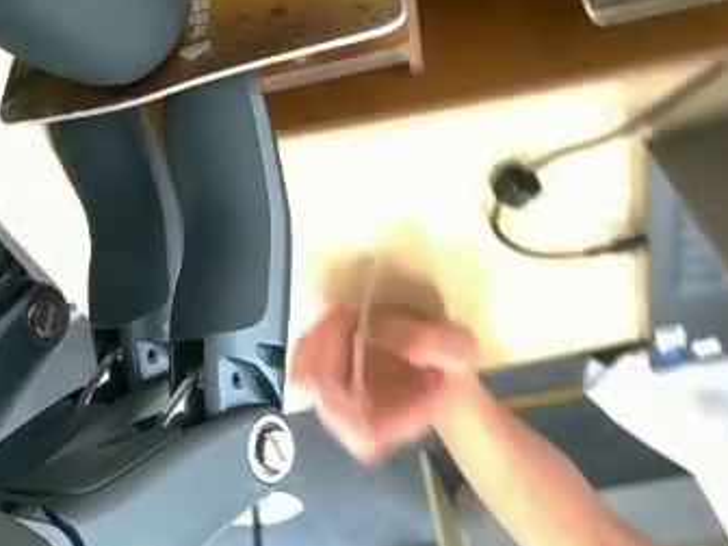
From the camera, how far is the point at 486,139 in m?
0.470

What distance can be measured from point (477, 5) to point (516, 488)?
0.468 metres

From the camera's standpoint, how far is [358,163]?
47.0cm

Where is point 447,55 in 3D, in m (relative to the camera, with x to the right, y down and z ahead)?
(0.020, -0.056, 0.250)

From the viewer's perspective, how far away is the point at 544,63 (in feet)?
0.809

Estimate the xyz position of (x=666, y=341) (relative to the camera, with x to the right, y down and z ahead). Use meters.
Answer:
(0.188, 0.044, 0.644)

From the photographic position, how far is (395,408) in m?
0.566

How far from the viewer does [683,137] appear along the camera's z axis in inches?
18.91

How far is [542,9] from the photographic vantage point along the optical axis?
256 mm

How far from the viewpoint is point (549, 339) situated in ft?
2.111

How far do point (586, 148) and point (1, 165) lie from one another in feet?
0.939

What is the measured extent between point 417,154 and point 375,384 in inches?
6.17

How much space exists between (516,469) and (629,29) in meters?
0.456

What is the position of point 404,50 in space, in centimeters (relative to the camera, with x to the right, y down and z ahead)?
(0.8, -5.2, 22.5)

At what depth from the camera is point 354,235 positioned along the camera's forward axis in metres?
0.520

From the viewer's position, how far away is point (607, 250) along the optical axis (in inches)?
21.86
